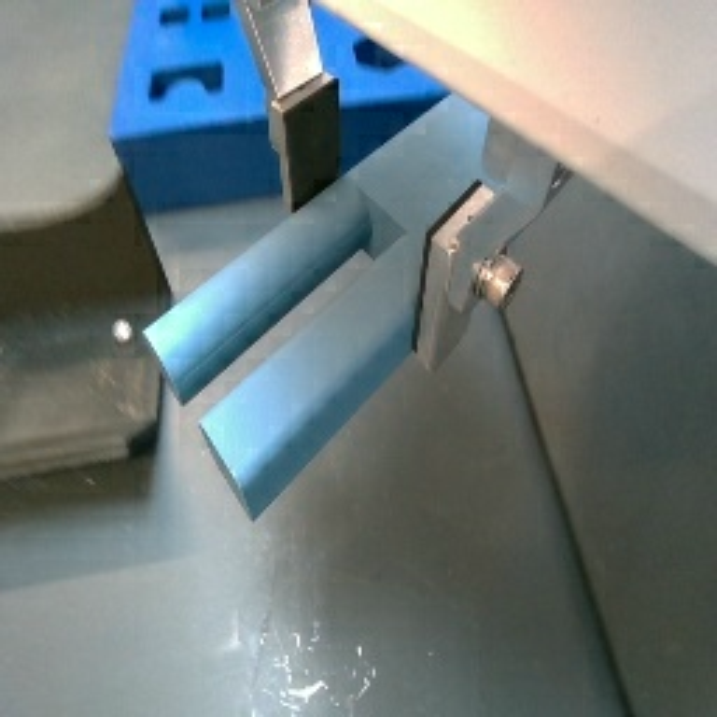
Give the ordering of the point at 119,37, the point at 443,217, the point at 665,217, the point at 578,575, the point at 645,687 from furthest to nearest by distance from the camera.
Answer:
the point at 119,37
the point at 578,575
the point at 645,687
the point at 443,217
the point at 665,217

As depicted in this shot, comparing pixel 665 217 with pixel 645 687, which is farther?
pixel 645 687

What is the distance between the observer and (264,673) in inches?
7.48

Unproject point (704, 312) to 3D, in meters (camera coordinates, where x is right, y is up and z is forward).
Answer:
(0.152, 0.015, 0.186)

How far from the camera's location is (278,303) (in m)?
0.146

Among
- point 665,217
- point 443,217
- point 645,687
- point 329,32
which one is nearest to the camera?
point 665,217

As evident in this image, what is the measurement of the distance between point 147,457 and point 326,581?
0.359ft

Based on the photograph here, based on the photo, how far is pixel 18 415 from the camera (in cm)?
23.8

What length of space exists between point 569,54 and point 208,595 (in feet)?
0.684

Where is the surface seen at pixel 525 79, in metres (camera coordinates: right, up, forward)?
(0.027, 0.032, 0.066)

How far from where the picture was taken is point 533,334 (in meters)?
0.249

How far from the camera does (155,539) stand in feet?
0.708

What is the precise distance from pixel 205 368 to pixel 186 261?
0.598 ft

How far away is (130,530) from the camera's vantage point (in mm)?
218

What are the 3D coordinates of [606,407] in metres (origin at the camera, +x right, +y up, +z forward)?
(0.123, -0.018, 0.209)

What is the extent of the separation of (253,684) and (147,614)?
0.056m

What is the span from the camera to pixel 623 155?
0.060 m

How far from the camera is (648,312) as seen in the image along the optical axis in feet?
0.668

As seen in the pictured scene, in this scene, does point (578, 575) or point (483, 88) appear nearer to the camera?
point (483, 88)

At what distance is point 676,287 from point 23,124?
478mm

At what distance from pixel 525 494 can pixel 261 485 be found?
16.0 centimetres

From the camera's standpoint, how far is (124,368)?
0.826ft

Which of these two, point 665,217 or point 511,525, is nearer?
point 665,217
